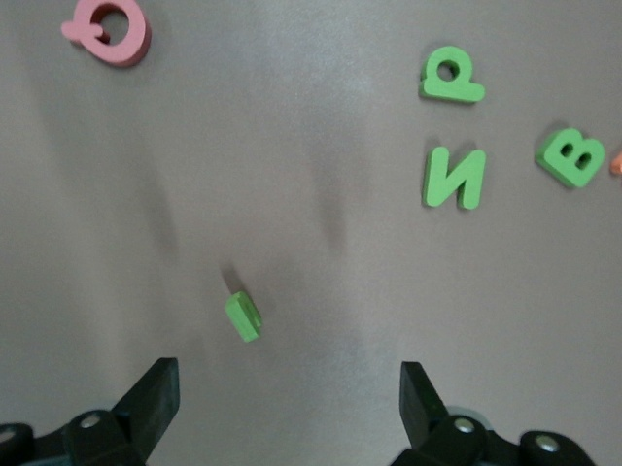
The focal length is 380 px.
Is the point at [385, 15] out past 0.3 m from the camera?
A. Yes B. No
B. No
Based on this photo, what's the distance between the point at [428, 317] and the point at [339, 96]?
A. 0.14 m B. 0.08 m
A. 0.14 m
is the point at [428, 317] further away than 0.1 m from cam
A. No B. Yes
B. Yes
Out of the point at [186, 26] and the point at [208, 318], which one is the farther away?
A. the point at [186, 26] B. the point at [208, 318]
B. the point at [208, 318]
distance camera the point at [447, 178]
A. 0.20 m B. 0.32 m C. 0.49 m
A. 0.20 m
